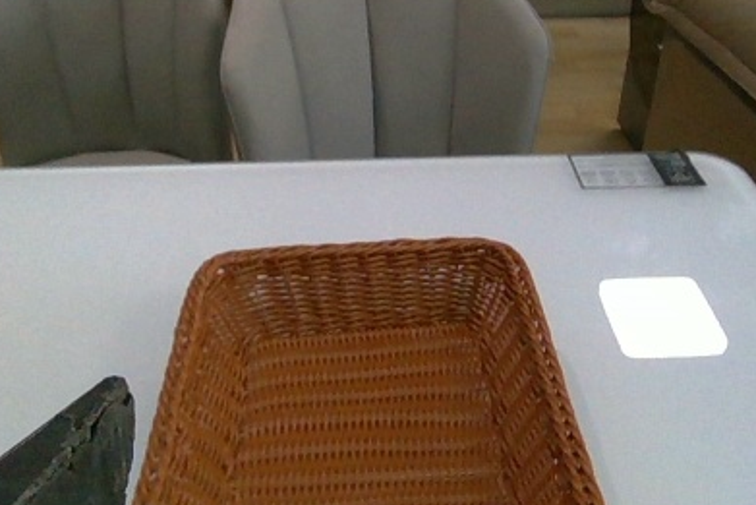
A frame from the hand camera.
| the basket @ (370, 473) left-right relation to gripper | left |
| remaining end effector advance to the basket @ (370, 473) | 26.6 cm |
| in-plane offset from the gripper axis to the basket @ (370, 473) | 2.1 cm to the left, 30.5 cm down |
